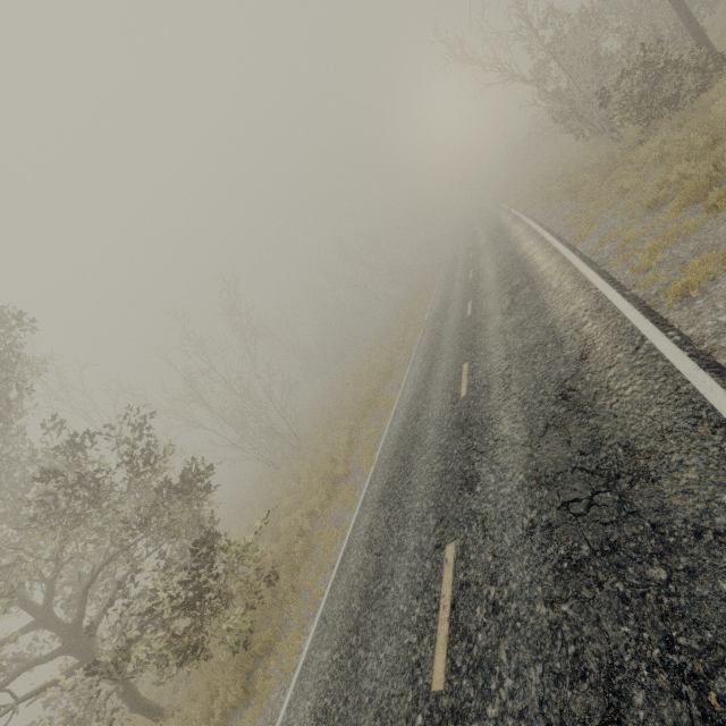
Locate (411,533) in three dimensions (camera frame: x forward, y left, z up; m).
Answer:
(6.34, -0.84, -2.98)

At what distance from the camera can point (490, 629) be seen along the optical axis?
3852 millimetres

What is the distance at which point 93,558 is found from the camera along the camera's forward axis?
11898mm

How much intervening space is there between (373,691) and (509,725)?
2.07 m

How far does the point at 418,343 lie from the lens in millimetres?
18328

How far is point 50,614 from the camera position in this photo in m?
8.92

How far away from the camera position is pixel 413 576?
17.9ft

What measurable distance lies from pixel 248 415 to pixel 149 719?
54.3ft

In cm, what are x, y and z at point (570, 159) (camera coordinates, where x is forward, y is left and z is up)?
(2102, -1199, 1179)

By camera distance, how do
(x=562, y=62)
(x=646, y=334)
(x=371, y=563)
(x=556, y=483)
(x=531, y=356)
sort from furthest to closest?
(x=562, y=62) > (x=531, y=356) > (x=371, y=563) > (x=646, y=334) > (x=556, y=483)

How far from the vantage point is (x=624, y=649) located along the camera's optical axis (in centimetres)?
286

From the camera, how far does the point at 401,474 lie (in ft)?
27.8

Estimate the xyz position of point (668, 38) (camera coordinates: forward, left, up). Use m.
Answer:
(13.81, -11.63, 12.37)

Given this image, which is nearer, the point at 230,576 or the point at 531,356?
the point at 531,356

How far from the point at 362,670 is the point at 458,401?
218 inches

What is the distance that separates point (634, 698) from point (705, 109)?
13.6 meters

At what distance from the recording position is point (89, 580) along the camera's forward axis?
9070 mm

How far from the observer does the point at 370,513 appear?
27.6ft

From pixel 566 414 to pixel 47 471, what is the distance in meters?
9.73

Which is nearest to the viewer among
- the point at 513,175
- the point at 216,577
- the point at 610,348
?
the point at 610,348

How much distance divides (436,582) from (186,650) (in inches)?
224

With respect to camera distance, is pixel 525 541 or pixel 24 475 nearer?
pixel 525 541
